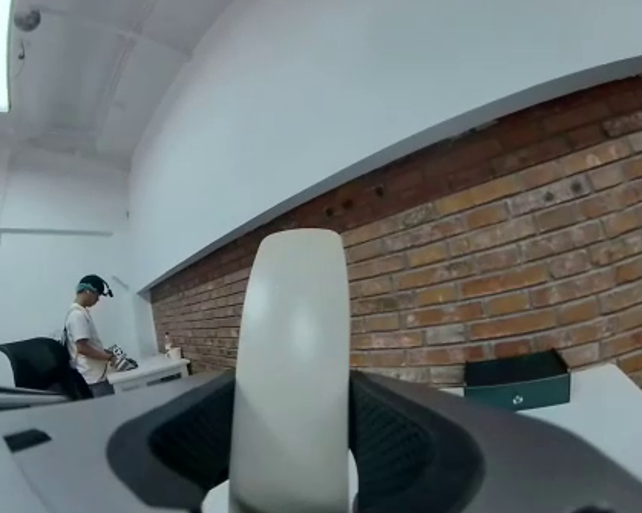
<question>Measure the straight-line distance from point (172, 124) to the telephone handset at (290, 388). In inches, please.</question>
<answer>Approximately 83.2 in</answer>
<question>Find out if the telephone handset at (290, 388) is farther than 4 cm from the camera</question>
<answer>Yes</answer>
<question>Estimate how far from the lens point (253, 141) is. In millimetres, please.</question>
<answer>Approximately 883 mm</answer>
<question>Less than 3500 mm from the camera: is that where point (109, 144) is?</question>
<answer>Yes</answer>
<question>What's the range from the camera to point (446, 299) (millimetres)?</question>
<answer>Approximately 623 mm</answer>
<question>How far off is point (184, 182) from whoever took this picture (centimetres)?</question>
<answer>Approximately 126.5 cm</answer>
